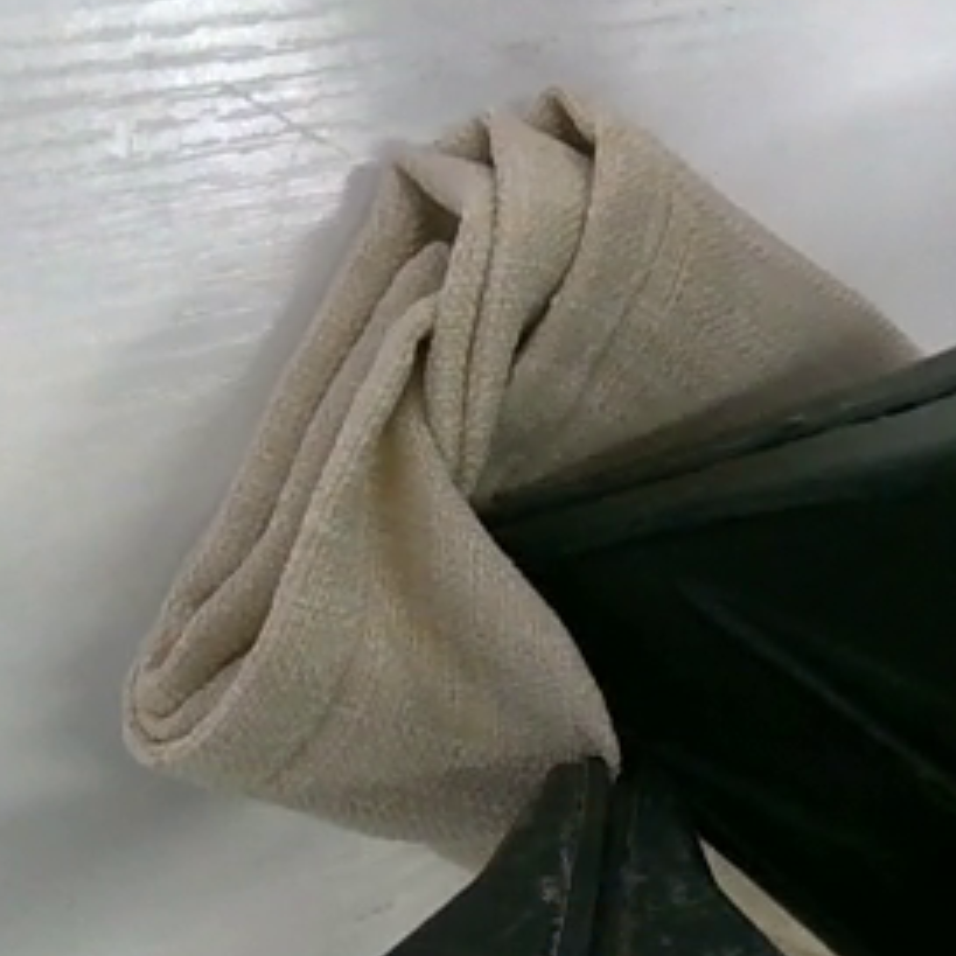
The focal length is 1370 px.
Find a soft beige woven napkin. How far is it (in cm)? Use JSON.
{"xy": [555, 299], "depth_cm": 14.8}
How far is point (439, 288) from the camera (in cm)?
15.0
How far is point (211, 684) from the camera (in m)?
0.141
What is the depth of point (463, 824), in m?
0.150
